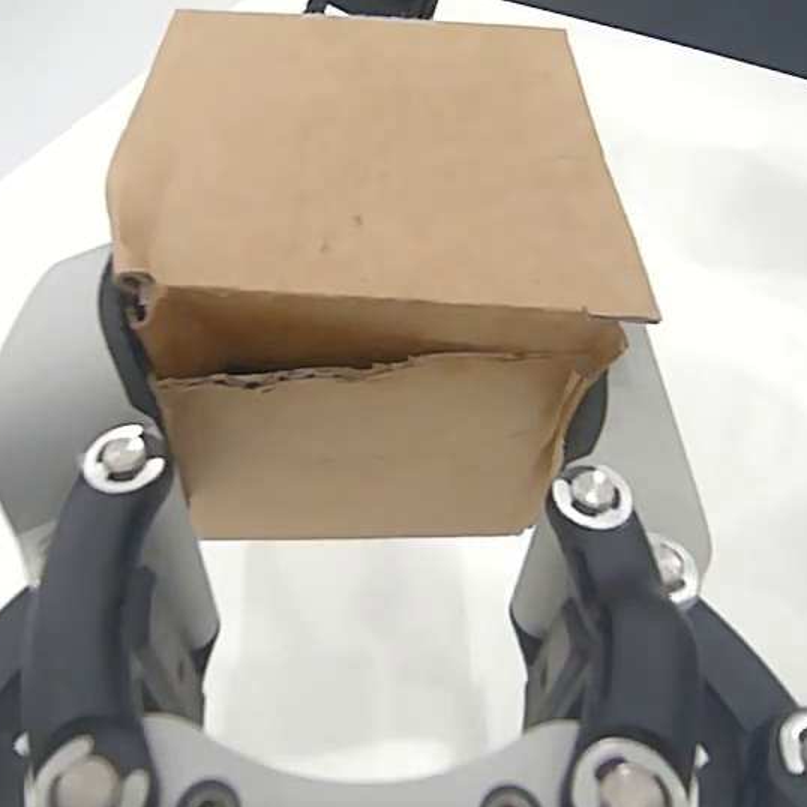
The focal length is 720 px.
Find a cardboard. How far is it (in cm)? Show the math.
Location: (374, 251)
Endpoints: (117, 275), (645, 275)
Size in pixels = 645 - 117 = 528 px
Physical size ~ 7.3 cm
Depth = focal length * physical size / size in pixels = 720 * 7.3 / 528 = 10.0 cm
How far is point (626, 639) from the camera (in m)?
0.071
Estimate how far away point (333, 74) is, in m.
0.132
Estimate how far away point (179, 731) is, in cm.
6.3
